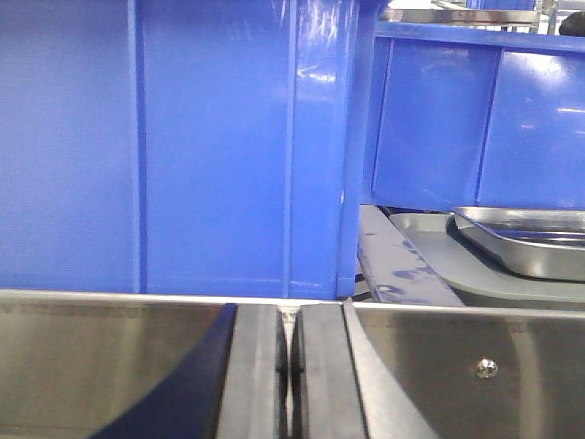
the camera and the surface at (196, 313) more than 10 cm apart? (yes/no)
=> yes
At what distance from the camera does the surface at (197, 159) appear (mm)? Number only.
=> 225
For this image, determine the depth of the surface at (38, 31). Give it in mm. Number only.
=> 210
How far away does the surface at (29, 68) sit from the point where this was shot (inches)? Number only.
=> 8.4
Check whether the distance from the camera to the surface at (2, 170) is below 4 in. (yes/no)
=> no
